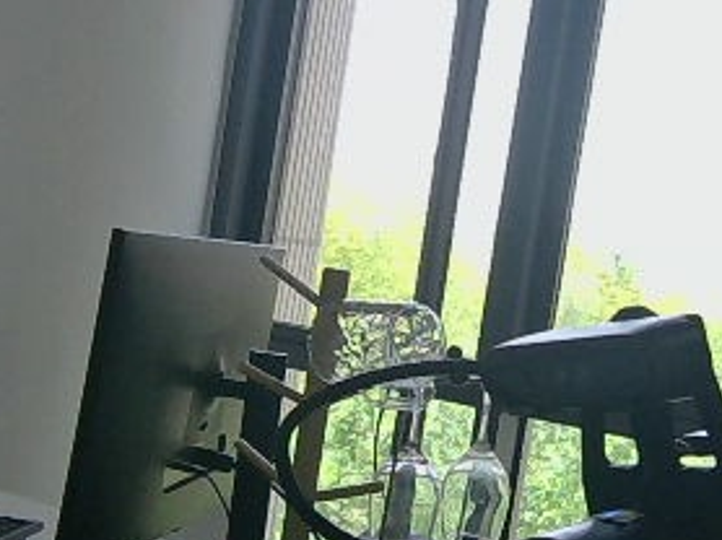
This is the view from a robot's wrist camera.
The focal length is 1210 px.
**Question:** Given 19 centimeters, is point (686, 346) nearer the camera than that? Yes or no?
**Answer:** no

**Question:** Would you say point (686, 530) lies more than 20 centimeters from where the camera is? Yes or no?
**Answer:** yes

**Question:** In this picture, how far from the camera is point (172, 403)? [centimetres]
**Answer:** 123.4

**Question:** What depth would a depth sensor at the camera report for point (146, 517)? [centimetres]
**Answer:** 122.6

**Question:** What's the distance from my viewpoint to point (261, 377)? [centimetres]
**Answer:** 102.6

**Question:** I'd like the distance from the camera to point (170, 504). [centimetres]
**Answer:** 127.6

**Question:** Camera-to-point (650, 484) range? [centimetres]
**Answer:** 38.6

